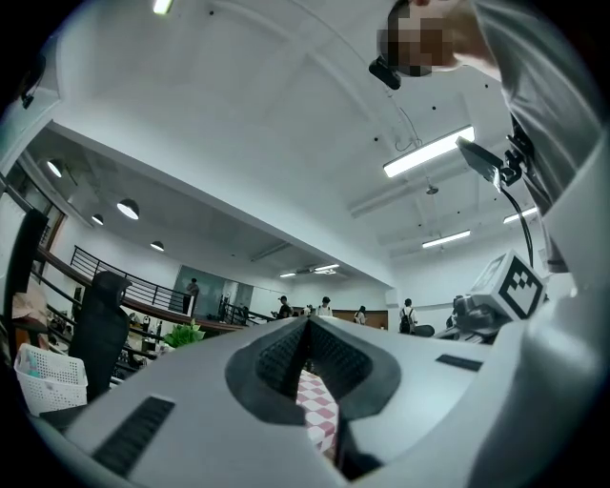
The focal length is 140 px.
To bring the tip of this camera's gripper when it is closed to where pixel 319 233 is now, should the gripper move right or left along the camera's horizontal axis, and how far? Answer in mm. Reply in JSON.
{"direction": "right", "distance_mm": 234}

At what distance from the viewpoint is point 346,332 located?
0.243 ft

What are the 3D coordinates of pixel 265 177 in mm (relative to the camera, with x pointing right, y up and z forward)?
(-551, 945, 1862)

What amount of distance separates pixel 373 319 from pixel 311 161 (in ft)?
16.686

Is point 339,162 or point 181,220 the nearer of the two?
point 339,162

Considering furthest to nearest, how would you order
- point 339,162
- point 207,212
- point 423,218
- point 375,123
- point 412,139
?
point 207,212 → point 423,218 → point 339,162 → point 375,123 → point 412,139

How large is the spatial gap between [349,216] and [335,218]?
60.2cm

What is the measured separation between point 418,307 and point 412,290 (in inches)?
23.01

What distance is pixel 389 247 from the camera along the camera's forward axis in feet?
13.642

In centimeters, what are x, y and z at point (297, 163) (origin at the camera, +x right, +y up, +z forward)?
(-12.7, 148.4, 239.4)

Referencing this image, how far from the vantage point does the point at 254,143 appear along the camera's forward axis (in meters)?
1.866

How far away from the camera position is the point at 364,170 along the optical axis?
240.1 cm

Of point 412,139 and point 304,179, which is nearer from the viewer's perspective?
point 412,139

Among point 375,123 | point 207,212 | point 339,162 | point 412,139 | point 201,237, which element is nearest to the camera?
point 412,139

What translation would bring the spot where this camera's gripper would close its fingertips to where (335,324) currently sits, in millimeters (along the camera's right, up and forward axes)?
(13, 0, -22)

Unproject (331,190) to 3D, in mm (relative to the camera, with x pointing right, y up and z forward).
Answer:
(563, 1181, 2933)

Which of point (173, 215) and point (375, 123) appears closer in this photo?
point (375, 123)

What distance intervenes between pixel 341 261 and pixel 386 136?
220.1 centimetres

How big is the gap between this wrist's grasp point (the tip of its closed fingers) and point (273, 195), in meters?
1.954

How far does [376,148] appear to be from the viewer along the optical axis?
1.995 metres

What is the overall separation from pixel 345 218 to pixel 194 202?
394.8 cm

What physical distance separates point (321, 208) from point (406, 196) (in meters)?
1.750

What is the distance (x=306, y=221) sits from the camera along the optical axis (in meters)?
2.183

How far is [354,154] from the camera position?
86.10 inches

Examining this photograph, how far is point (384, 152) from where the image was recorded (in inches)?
80.03

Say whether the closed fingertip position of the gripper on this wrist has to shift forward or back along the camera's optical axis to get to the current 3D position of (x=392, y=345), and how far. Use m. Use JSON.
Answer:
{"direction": "back", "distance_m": 0.058}

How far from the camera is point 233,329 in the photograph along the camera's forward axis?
1153 millimetres
